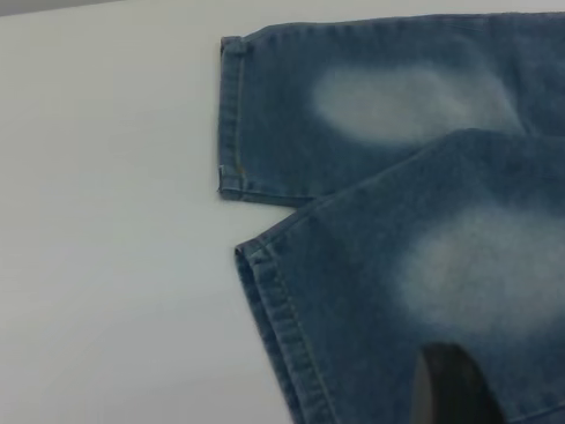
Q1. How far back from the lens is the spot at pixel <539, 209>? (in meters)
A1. 0.495 meters

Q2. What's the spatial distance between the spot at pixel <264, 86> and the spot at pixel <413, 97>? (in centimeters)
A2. 12.6 centimeters

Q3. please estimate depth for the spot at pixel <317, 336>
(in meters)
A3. 0.461 meters

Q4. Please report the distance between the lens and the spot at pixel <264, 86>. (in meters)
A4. 0.613 meters

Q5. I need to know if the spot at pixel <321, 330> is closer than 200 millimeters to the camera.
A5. no

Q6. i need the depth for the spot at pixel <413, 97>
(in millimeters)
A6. 601 millimeters

